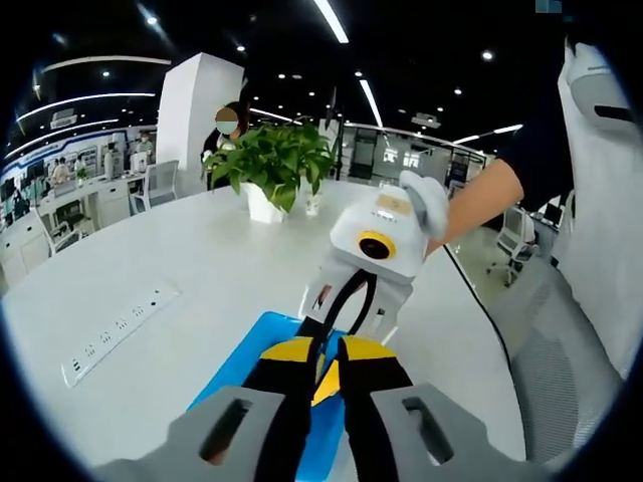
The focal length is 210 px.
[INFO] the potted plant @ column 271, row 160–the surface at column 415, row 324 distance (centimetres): 51
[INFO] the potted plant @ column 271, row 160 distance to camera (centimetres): 53
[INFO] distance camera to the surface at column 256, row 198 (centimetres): 63
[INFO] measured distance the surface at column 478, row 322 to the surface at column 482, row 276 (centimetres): 253
